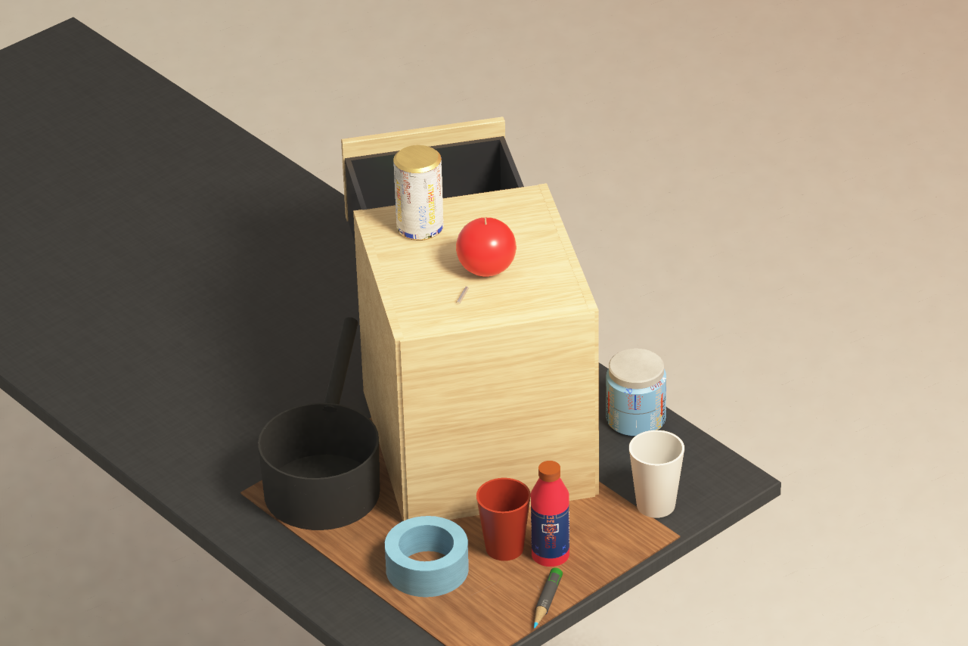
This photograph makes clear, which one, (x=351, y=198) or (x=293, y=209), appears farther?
(x=293, y=209)

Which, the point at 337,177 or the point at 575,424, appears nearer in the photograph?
the point at 575,424

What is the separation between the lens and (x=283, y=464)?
4717 mm

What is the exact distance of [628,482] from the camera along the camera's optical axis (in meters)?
4.682

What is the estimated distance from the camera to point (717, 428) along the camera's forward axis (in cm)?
603.5

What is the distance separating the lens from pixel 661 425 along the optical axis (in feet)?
15.647

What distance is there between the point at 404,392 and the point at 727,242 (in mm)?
2124

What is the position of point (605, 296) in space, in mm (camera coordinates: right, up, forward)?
(235, 50, 6362)

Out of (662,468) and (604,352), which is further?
(604,352)

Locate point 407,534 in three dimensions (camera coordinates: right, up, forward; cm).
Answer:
(-10.6, -29.2, 453.7)

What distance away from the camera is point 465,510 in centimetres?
461.9

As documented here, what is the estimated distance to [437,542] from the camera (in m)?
4.558

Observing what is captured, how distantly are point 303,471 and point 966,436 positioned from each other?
1.721 meters

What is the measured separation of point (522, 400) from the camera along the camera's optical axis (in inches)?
178.05

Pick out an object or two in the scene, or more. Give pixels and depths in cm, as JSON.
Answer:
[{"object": "jar", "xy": [636, 392], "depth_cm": 471.0}, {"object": "pot", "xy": [321, 456], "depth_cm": 473.4}]

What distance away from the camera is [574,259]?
455.7cm

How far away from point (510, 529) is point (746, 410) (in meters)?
1.633

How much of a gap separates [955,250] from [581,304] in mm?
2141
